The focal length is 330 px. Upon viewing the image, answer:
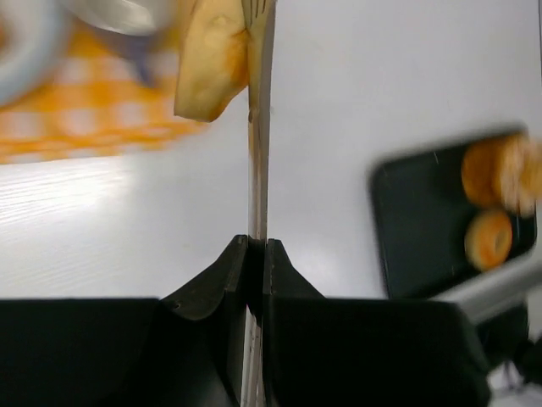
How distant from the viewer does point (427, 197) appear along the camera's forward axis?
0.53 meters

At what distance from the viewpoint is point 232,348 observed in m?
0.08

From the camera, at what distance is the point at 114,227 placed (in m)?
0.38

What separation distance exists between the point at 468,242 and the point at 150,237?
1.653ft

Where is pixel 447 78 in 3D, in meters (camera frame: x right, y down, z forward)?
(0.279, -0.203, 0.521)

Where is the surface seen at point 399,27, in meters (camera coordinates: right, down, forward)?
(0.187, -0.260, 0.479)

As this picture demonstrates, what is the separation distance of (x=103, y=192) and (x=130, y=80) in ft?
0.41

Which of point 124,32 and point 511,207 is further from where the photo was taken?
point 511,207

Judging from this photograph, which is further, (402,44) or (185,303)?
(402,44)

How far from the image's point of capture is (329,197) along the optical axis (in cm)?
46.8

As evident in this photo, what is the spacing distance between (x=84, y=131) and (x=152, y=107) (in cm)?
7.4

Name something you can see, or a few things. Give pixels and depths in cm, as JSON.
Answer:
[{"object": "bread", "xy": [212, 59], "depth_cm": 12.6}, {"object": "blurred cloth", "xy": [76, 136], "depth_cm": 34.0}, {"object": "tray", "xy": [415, 236], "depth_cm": 53.1}]

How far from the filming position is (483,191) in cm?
52.6

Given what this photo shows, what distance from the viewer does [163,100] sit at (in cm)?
36.6

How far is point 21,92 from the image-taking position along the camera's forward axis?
30.4 cm

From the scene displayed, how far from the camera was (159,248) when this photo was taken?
394mm

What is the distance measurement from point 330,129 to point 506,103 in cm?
35.5

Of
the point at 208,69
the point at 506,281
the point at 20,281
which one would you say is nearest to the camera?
the point at 208,69
